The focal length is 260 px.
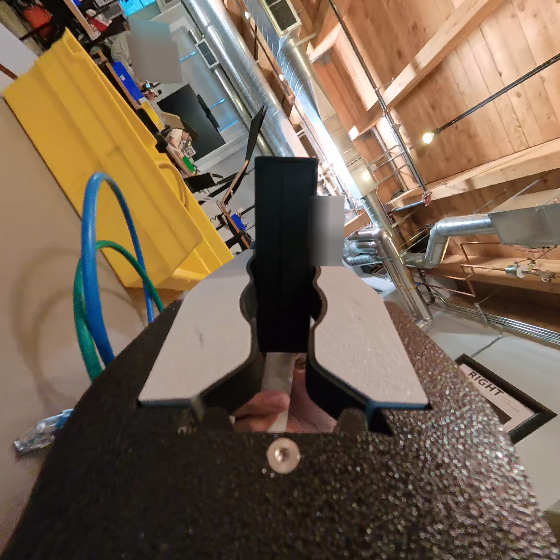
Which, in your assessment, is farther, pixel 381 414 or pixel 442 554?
pixel 381 414

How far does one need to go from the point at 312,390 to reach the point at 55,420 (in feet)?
0.486

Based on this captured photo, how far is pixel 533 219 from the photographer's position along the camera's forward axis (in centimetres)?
181.3

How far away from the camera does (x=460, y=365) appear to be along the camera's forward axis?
0.781m

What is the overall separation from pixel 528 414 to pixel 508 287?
11.738 feet

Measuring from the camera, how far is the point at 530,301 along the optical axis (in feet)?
10.451

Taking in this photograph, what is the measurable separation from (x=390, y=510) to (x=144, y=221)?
30.6 cm

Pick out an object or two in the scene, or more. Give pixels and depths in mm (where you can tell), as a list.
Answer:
- blue cord (89,234)
- beige table (13,285): 168 mm
- black switch (284,234): 107 mm
- green cord (86,335)
- yellow bin (108,166)

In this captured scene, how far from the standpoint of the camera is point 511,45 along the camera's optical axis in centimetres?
197.9

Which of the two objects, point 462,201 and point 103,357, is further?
point 462,201

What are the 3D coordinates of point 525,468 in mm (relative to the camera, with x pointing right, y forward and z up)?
(1858, 1965, -1425)

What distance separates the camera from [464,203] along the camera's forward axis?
3.272 meters

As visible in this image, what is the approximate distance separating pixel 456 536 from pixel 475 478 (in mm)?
13

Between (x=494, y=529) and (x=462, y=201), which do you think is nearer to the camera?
(x=494, y=529)

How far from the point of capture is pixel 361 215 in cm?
423.8

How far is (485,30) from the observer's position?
2.064 metres

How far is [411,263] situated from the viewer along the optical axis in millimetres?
3677

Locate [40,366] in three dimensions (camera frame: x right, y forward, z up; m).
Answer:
(-0.136, 0.153, -0.049)
